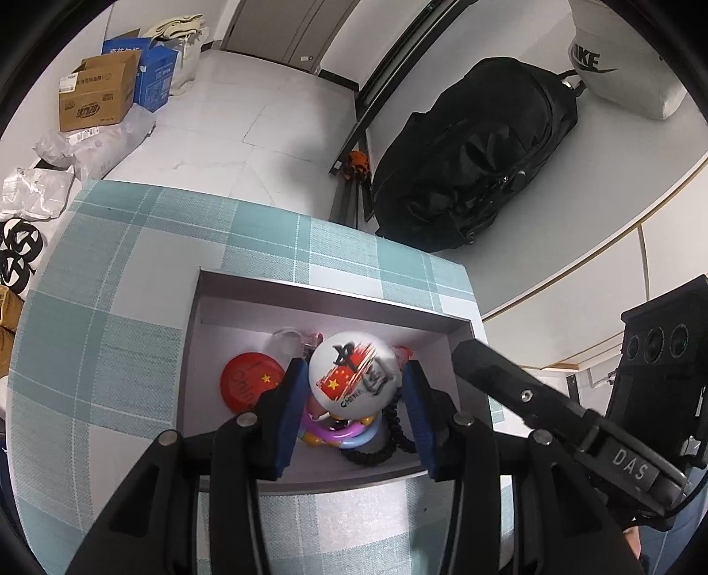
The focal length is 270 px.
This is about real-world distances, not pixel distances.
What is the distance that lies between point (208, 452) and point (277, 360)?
0.351ft

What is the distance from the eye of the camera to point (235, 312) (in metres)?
0.149

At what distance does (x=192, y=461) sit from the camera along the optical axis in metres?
0.061

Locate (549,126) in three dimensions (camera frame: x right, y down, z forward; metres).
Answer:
(0.277, -0.248, 0.249)

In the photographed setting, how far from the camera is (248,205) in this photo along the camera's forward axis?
220 mm

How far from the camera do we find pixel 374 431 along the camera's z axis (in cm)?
16.0

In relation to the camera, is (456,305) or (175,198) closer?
(175,198)

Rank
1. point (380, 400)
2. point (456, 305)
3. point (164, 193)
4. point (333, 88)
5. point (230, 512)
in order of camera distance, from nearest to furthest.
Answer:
1. point (230, 512)
2. point (380, 400)
3. point (164, 193)
4. point (456, 305)
5. point (333, 88)

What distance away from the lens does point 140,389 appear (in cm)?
11.8

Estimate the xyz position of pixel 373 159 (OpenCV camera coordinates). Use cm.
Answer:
(8.6, -60.2, 104.6)

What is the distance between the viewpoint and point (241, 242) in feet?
0.657

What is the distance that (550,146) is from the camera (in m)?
0.281

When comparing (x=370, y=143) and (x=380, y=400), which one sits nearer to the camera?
(x=380, y=400)

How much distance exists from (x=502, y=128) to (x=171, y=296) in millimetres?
431

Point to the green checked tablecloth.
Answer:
(110, 310)

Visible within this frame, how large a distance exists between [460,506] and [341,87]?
2481mm

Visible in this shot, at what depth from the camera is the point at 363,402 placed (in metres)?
0.113

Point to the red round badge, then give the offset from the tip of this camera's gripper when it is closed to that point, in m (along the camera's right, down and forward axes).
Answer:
(248, 382), offset (-0.062, 0.014, 0.019)

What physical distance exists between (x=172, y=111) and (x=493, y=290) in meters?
1.345

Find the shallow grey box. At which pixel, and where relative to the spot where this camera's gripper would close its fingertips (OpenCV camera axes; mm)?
[336,297], offset (-9, -37, 15)
